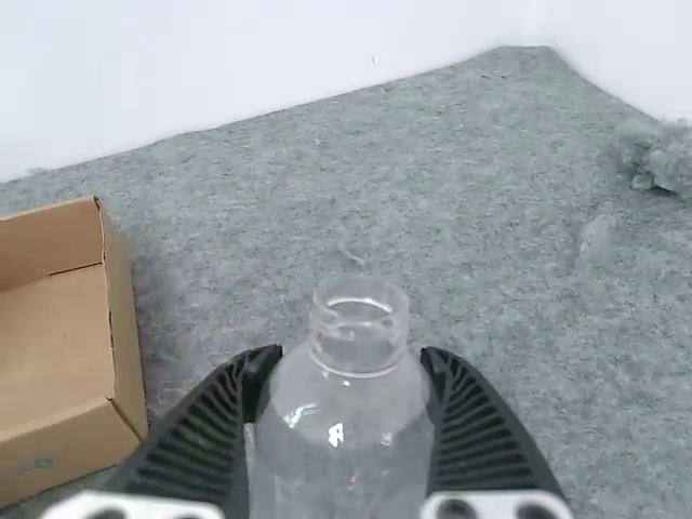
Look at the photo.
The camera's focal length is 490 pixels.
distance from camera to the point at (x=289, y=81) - 19 inches
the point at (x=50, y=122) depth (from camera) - 16 inches
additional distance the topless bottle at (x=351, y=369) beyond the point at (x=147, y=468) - 1 inch
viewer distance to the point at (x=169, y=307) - 13 inches
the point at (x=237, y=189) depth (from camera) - 16 inches
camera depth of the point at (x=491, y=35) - 22 inches
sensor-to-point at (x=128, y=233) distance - 15 inches
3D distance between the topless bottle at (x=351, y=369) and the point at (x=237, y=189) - 13 inches
